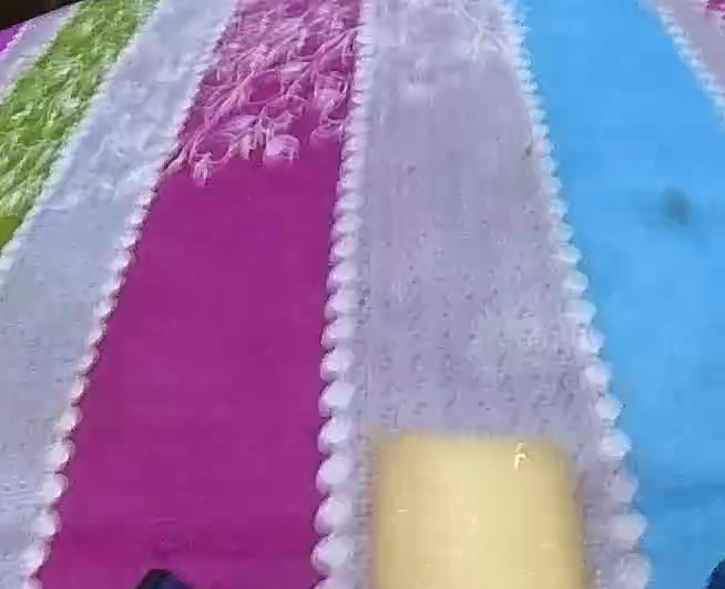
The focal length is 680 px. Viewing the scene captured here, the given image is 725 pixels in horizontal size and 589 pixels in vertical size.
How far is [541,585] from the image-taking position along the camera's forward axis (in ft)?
0.261

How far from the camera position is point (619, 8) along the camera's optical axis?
0.243 m

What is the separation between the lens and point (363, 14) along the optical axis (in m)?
0.260

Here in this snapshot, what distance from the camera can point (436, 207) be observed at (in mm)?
173

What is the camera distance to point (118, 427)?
142 mm

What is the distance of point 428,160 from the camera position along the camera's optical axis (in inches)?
7.34

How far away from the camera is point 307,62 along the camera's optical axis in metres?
0.238

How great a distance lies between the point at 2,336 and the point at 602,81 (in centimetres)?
19.6

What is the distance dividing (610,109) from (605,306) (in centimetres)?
8.1

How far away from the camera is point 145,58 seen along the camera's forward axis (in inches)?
10.63

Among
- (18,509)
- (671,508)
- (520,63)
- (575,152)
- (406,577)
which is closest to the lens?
(406,577)

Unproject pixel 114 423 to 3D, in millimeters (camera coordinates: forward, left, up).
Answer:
(143, 56, -27)

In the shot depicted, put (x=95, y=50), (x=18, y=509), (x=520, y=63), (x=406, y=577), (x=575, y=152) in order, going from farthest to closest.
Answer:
(x=95, y=50)
(x=520, y=63)
(x=575, y=152)
(x=18, y=509)
(x=406, y=577)

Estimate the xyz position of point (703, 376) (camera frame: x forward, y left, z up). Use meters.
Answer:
(0.127, -0.070, -0.015)

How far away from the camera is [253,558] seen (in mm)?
117

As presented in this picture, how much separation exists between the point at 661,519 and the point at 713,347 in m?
0.043

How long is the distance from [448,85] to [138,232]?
106mm

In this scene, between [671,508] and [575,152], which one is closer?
[671,508]

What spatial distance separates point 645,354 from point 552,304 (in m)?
0.024

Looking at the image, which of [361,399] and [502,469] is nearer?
[502,469]

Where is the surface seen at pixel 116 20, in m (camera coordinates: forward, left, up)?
(0.314, 0.128, 0.143)

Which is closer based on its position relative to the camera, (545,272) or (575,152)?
(545,272)

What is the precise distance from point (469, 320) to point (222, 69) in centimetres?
15.7
